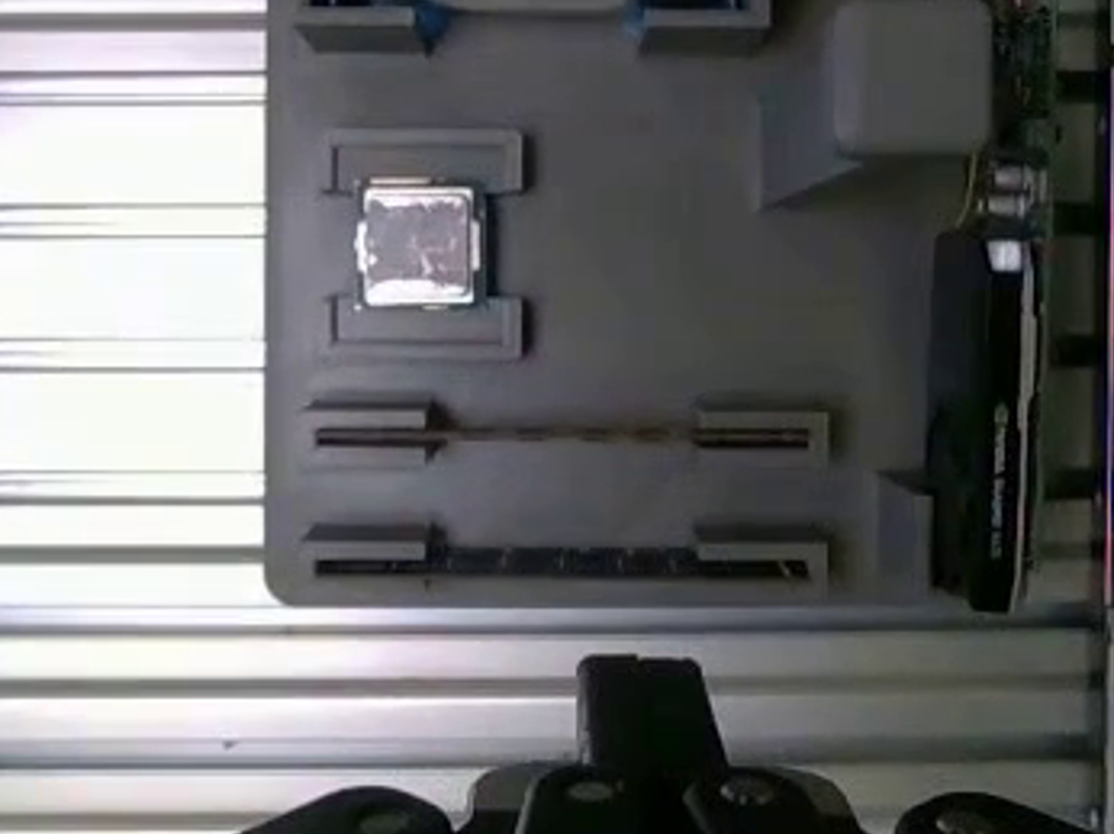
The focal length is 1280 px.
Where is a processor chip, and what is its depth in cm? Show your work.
Location: (416, 227)
Edge pixels: (355, 244), (481, 244)
Span in the image = 481 - 355 = 126 px
Physical span ≈ 3.5 cm
Distance from the camera = focal length * physical span / span in the image = 1280 * 3.5 / 126 = 35.6 cm
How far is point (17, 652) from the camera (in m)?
0.374
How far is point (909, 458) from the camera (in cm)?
36.7
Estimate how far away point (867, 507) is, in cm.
36.7
